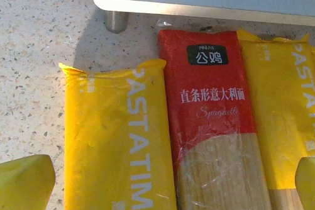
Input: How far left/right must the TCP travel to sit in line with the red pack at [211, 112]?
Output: Right by 3.2cm
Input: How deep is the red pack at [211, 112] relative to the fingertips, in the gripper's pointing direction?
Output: Approximately 10.8cm
